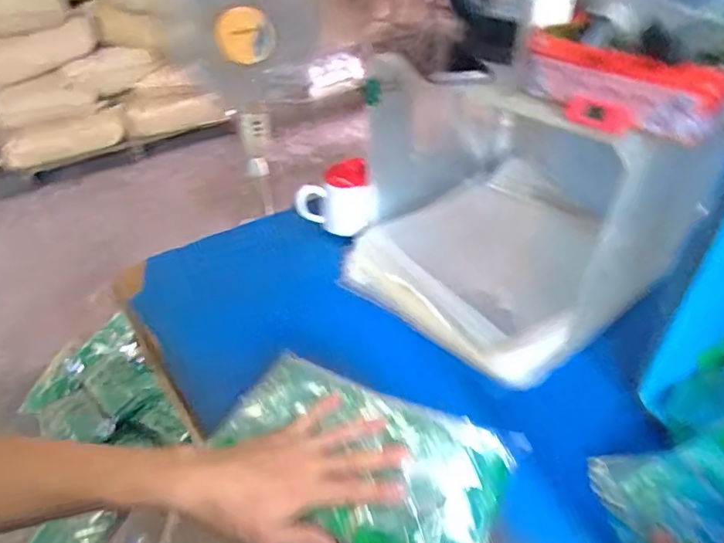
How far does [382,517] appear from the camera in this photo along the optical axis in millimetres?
415

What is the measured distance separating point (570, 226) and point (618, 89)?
35.9 cm

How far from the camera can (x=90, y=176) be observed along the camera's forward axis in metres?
2.481

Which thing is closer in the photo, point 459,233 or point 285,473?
point 285,473

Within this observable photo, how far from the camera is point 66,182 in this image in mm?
2527

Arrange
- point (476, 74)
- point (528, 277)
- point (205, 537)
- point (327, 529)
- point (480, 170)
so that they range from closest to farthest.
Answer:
point (327, 529) < point (476, 74) < point (528, 277) < point (480, 170) < point (205, 537)

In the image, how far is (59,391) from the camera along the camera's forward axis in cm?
147.5

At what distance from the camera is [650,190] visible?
45.3cm

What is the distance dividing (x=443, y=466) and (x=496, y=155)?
616 mm

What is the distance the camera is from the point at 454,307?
2.231 feet

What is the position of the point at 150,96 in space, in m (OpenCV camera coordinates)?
(-1.058, -0.874, 2.659)

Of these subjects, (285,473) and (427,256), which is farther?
(427,256)

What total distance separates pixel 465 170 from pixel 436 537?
0.655m

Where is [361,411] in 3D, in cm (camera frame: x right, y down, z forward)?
(0.0, 13.7, 47.9)

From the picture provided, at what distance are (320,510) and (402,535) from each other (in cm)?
7.4

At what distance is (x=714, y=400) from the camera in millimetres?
500

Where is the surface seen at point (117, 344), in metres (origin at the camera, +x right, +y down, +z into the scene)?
(-0.753, 0.233, 1.584)

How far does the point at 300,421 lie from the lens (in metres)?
0.484

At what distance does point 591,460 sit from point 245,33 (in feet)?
3.807

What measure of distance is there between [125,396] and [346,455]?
116.4 centimetres

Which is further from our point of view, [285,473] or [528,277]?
[528,277]

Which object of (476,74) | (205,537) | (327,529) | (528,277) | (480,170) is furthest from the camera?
(205,537)

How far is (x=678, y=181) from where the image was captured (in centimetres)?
45.6
